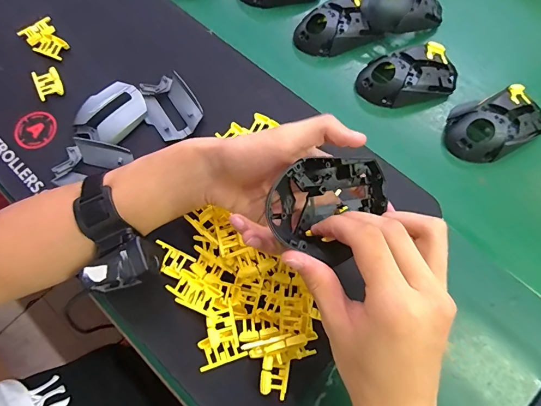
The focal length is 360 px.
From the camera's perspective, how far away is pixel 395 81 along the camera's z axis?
0.413 metres

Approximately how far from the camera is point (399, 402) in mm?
221

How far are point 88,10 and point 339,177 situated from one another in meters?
0.397

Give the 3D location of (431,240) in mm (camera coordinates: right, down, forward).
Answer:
(101, 24, 233)

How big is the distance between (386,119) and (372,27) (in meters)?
0.119

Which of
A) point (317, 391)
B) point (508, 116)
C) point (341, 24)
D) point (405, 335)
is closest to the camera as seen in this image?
point (405, 335)

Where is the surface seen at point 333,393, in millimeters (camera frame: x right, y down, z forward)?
(55, 168, 320)

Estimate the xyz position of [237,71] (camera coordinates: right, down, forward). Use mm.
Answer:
(-43, -167, 452)

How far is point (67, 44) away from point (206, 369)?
1.368 feet

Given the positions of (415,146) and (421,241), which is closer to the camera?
(421,241)

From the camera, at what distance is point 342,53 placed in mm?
463

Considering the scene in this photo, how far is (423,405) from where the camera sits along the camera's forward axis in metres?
0.227

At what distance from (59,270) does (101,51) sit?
281mm

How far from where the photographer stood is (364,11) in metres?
0.448

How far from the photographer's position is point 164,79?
1.328 feet

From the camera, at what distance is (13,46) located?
436mm

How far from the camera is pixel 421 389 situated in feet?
0.735

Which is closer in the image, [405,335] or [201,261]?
[405,335]

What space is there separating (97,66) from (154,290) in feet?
0.946

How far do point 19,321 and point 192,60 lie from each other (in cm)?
101.0

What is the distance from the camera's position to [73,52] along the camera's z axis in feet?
1.436

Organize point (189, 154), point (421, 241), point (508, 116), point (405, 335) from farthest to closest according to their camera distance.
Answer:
point (508, 116) > point (189, 154) > point (421, 241) > point (405, 335)

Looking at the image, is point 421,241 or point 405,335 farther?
point 421,241
